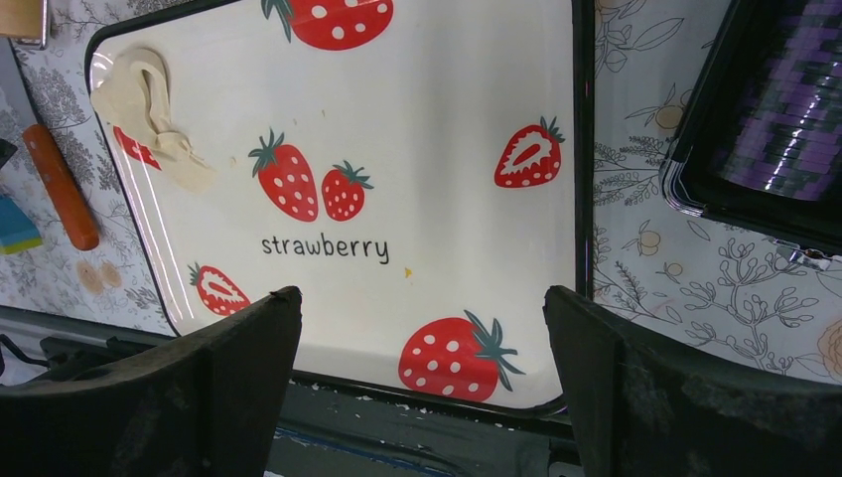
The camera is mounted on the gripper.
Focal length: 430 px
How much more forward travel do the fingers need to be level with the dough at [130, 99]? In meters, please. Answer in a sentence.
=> The forward distance from the fingertips along the tool axis to the dough at [130, 99] is 0.199 m.
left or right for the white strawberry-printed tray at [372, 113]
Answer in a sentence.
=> To reach the white strawberry-printed tray at [372, 113], the hand has to go left.
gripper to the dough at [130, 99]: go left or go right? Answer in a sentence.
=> For alignment with the dough at [130, 99], the direction of travel is left.
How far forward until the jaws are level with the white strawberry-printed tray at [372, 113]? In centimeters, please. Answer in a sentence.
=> The remaining forward travel before the fingers are even with the white strawberry-printed tray at [372, 113] is 13.8 cm.
